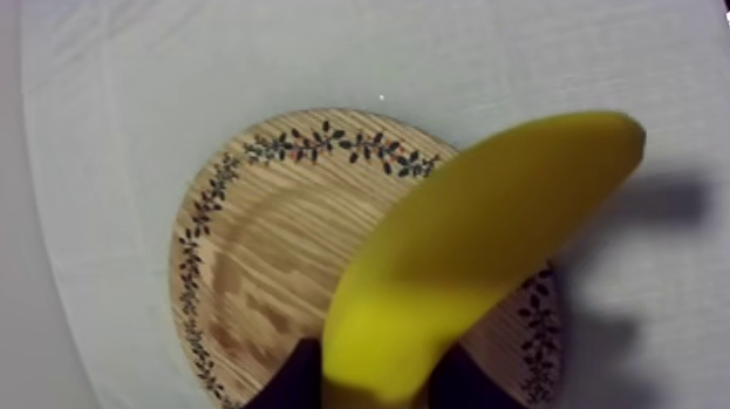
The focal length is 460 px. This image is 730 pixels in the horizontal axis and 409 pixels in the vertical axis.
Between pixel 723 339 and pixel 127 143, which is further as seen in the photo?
pixel 127 143

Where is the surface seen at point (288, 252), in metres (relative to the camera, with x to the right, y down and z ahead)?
(-0.058, 0.036, 0.339)

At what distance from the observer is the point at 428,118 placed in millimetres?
283

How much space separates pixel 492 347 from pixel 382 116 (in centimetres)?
16.7

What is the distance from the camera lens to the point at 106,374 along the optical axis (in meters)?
0.495

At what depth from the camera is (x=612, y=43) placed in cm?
22.8

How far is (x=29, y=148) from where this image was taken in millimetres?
476

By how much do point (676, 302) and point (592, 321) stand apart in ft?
0.201

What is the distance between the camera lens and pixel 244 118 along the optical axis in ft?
1.103

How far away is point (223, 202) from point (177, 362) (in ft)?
0.715

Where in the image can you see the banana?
(476,252)

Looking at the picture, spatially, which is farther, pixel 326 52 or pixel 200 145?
pixel 200 145

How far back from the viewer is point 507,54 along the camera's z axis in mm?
255

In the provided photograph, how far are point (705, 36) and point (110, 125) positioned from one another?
1.654ft

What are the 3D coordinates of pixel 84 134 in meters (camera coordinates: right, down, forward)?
(-0.305, -0.077, 0.422)

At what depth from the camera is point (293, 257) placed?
0.339 meters

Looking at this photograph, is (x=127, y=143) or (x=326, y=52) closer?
(x=326, y=52)

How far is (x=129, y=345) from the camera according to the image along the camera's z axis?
1.554ft
